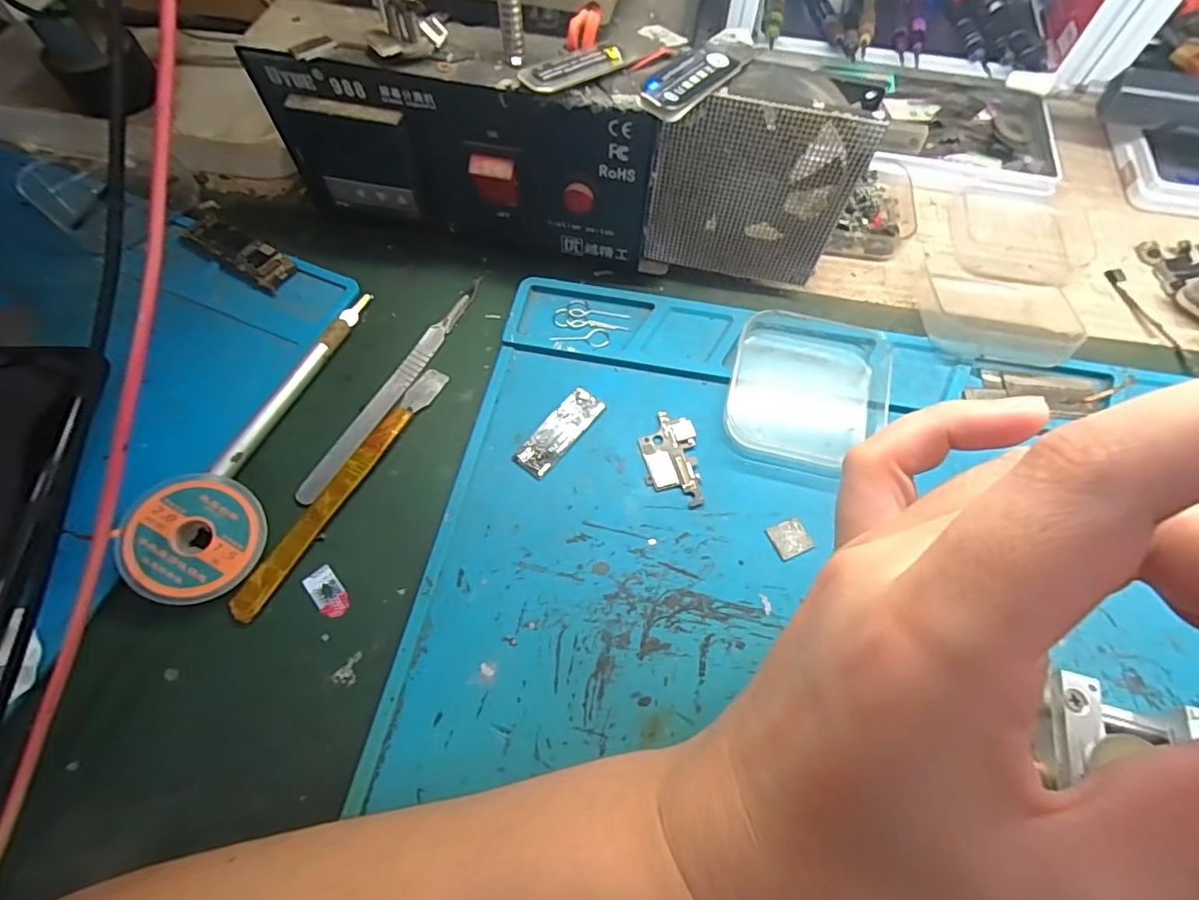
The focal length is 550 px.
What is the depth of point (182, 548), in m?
0.193
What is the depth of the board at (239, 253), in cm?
26.4
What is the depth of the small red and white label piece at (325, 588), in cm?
20.1
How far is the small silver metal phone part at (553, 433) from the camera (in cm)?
23.0
